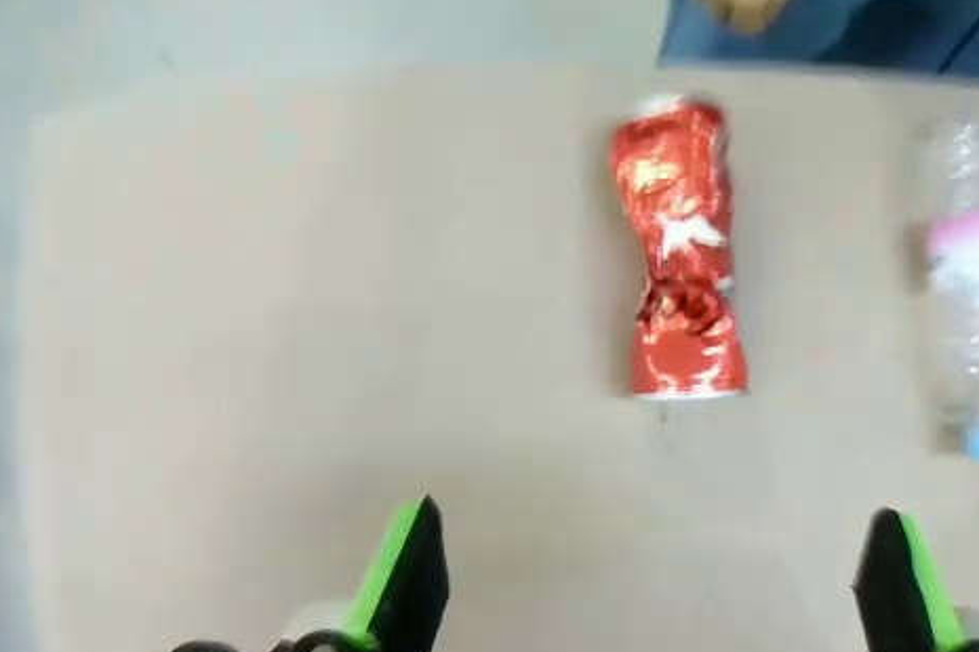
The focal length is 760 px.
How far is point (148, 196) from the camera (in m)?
0.32
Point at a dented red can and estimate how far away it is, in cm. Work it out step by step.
Position in the image: (678, 253)
Endpoints: (662, 98), (691, 395)
Size in pixels = √((691 - 662)² + (395 - 98)²) = 298 px
Real size ≈ 12.6 cm
Depth = focal length × real size / size in pixels = 760 × 12.6 / 298 = 32.1 cm
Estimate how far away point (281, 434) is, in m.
0.32
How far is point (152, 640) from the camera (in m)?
0.30
